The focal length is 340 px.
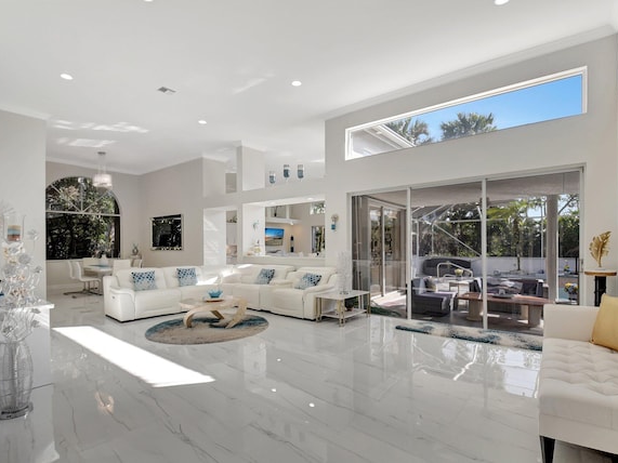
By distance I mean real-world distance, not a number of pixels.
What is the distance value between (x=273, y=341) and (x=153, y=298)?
275cm

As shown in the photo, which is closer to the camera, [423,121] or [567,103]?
[567,103]

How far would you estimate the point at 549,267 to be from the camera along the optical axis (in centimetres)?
451

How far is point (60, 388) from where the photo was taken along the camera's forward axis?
10.6ft

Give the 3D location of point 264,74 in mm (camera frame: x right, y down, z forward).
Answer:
(-651, -2325, 5093)

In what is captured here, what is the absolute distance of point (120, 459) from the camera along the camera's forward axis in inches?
85.7

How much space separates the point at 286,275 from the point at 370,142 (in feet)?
10.3

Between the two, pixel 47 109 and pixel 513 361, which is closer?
pixel 513 361

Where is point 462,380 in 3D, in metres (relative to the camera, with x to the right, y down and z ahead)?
(1.48, 1.43, 3.26)

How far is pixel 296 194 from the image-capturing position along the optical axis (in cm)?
751

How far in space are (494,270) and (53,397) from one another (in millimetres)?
5362

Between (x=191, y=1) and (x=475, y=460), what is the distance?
4.61m

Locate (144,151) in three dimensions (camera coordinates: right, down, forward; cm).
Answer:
(-432, -209, 917)

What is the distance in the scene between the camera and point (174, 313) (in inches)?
256

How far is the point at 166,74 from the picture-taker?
5082 mm

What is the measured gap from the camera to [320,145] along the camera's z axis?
28.9ft

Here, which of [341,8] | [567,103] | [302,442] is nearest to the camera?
[302,442]

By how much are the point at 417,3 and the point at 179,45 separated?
2875 mm

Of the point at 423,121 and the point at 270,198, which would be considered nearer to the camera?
the point at 423,121

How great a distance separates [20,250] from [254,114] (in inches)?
184

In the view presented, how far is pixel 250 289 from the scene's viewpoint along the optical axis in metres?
6.87

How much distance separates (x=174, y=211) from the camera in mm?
10315

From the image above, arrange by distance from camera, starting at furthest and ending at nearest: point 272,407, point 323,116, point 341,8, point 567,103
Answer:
point 323,116, point 567,103, point 341,8, point 272,407
